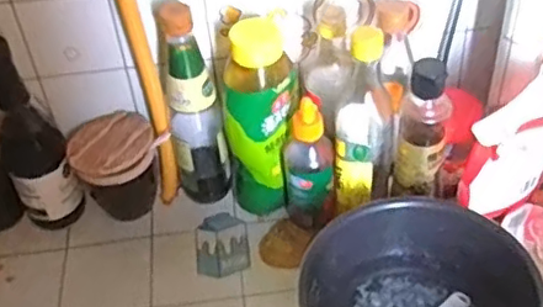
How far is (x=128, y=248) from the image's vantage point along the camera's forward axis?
813 millimetres

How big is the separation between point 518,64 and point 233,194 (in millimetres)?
357

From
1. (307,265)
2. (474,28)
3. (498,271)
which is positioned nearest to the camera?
(307,265)

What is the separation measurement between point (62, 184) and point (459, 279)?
0.452m

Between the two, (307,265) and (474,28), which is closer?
(307,265)

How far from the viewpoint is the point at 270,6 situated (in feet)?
2.507

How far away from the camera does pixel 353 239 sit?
71.6 cm

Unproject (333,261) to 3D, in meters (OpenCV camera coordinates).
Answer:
(0.062, 0.110, 0.711)

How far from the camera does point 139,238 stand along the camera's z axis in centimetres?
82.1

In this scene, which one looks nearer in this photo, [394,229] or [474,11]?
[394,229]

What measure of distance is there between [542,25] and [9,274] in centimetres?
64.0

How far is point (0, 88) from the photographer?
727 mm

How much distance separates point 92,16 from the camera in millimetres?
750

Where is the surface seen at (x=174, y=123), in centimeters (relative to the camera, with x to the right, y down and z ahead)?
(-11.2, -3.4, 80.6)

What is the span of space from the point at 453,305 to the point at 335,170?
0.183m

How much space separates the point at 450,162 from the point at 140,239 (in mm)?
365

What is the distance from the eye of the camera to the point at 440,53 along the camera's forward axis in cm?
80.3

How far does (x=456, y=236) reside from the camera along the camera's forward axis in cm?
72.5

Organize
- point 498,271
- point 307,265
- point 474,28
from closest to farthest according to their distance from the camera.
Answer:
point 307,265
point 498,271
point 474,28

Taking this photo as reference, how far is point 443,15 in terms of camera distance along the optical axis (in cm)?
78.3

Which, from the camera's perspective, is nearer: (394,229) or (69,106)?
(394,229)

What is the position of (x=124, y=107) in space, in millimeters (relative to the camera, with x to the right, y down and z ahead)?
(-174, -54, 834)

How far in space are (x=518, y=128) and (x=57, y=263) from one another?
527mm
